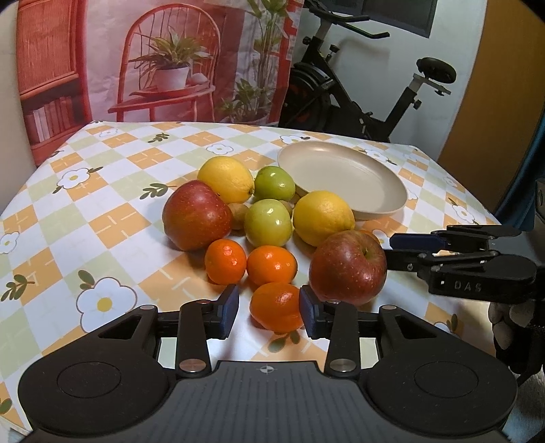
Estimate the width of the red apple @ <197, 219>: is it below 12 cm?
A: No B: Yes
B
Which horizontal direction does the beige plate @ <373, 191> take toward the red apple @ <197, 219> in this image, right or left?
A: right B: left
B
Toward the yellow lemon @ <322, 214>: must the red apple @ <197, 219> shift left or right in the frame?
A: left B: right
B
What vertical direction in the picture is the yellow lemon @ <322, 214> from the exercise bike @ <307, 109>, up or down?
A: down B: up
A
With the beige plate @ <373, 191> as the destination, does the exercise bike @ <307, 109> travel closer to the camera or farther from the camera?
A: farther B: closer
B
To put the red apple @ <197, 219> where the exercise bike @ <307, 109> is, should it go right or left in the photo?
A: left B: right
B
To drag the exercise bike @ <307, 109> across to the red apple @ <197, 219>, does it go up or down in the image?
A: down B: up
A
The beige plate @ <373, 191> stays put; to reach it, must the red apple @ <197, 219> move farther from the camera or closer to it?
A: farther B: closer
A
